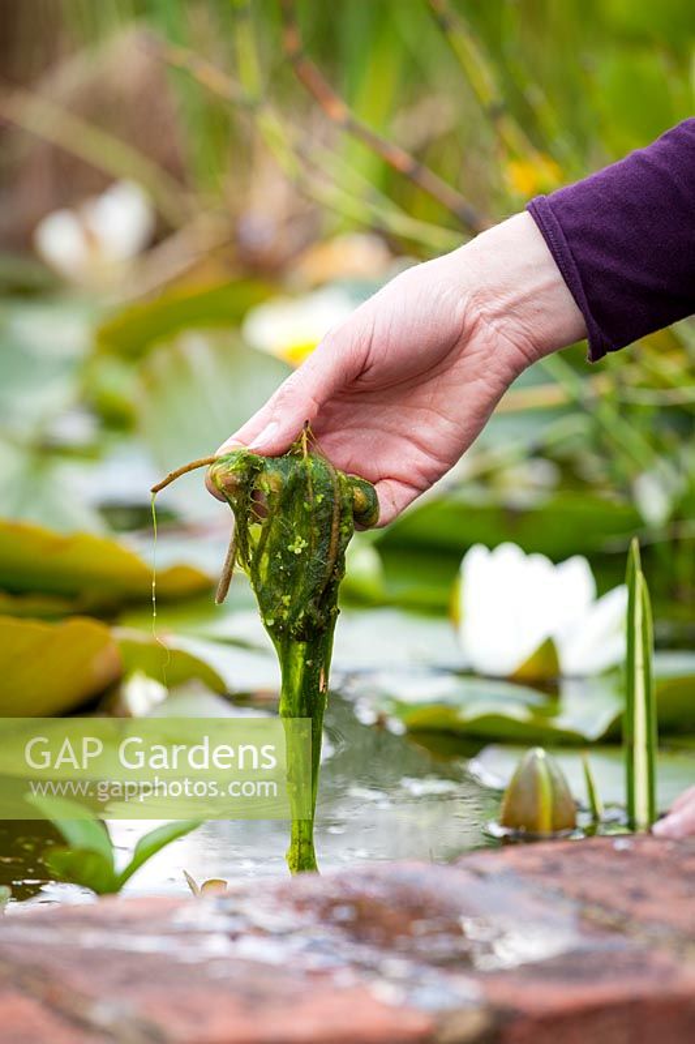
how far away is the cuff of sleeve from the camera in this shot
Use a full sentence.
From the lens, the cuff of sleeve is about 956 mm away.
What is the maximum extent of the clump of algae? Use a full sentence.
A ruler laid along the clump of algae would read about 179 mm.
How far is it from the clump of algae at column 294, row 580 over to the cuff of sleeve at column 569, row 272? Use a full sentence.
The segment joining the clump of algae at column 294, row 580 and the cuff of sleeve at column 569, row 272 has a length of 194 mm.
